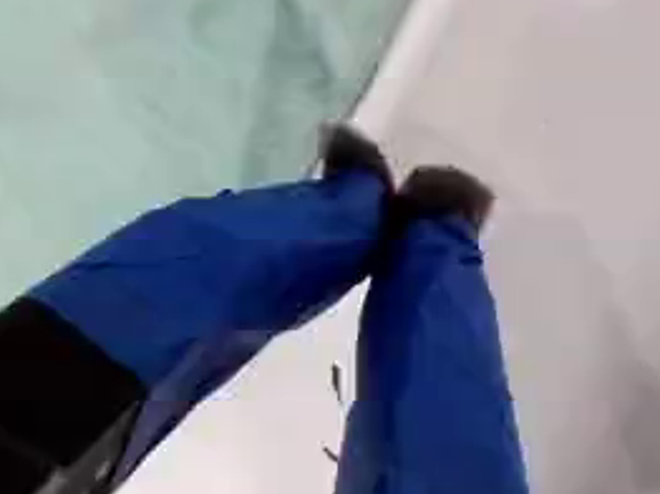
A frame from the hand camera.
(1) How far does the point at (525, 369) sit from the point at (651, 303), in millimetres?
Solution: 33
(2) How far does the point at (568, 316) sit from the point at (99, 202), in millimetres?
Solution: 125
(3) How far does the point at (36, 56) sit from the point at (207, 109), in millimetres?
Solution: 54
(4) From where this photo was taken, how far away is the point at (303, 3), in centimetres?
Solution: 27.1
